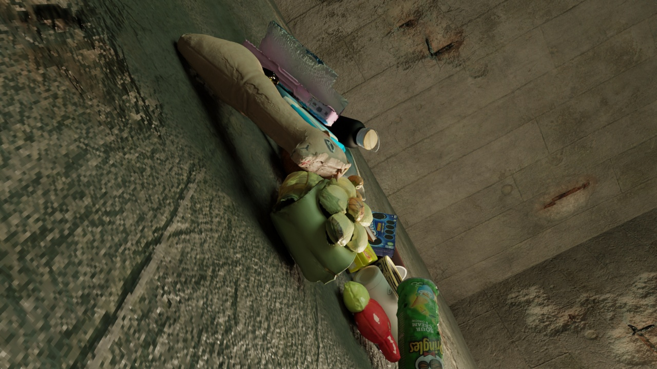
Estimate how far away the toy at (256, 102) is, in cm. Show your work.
Edge pixels: (195, 33), (329, 177)
Physical size across the view ≈ 24.6 cm
Size in the image = √((329 - 195)² + (177 - 33)²) = 197 px
Focal length ≈ 470 px
Distance from the camera = focal length · physical size / size in the image = 470 · 24.6 / 197 = 58.7 cm
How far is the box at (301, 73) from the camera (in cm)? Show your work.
Edge pixels: (245, 40), (332, 123)
Physical size across the view ≈ 23.9 cm
Size in the image = √((332 - 245)² + (123 - 40)²) = 120 px
Distance from the camera = focal length · physical size / size in the image = 470 · 23.9 / 120 = 93.6 cm
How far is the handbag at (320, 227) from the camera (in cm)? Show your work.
Edge pixels: (310, 171), (311, 282)
Physical size across the view ≈ 14.0 cm
Size in the image = √((311 - 310)² + (282 - 171)²) = 111 px
Distance from the camera = focal length · physical size / size in the image = 470 · 14.0 / 111 = 59.3 cm
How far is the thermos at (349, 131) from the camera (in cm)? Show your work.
Edge pixels: (333, 123), (378, 149)
Physical size across the view ≈ 11.2 cm
Size in the image = √((378 - 333)² + (149 - 123)²) = 52 px
Distance from the camera = focal length · physical size / size in the image = 470 · 11.2 / 52 = 101.2 cm
